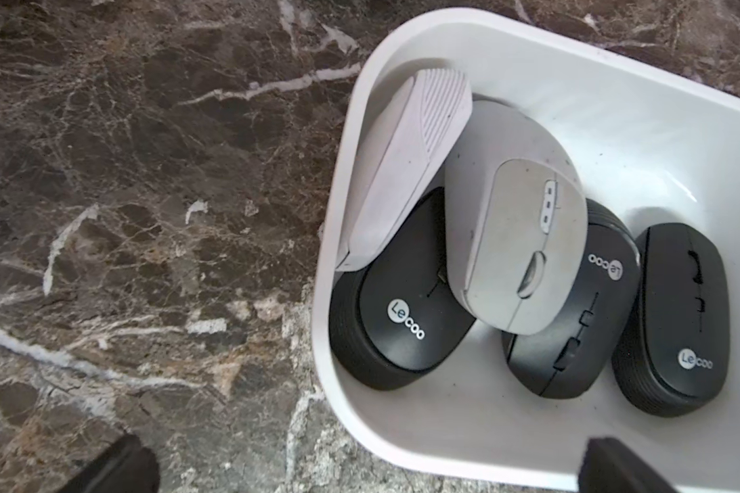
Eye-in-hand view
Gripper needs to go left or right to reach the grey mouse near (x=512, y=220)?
Right.

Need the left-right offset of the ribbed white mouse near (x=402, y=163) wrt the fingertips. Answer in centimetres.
Right by 1.3 centimetres.

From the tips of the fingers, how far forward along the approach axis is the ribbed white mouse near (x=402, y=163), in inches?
3.9 inches.

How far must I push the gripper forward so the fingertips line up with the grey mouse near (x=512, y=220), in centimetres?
10.1 centimetres.

